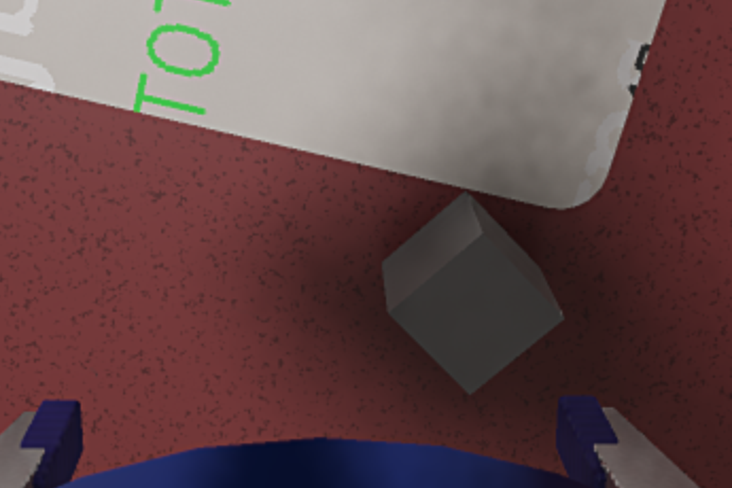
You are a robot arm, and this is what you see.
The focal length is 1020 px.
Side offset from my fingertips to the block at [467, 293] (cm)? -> Right: 3.5 centimetres
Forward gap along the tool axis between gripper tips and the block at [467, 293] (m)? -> 0.097 metres
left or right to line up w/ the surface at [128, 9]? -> Left
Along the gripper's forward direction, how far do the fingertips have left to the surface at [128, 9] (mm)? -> 124 millimetres
